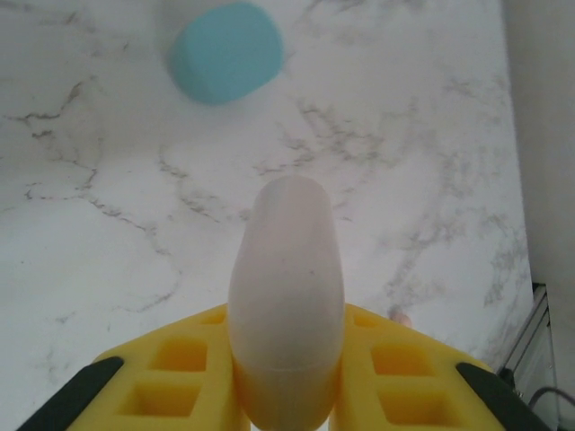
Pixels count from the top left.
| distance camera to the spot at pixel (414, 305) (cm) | 32.3 |
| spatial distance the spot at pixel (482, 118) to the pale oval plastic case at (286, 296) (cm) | 45.8 |
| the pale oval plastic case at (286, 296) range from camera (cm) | 6.4 |
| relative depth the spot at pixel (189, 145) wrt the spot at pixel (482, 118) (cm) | -24.9 |
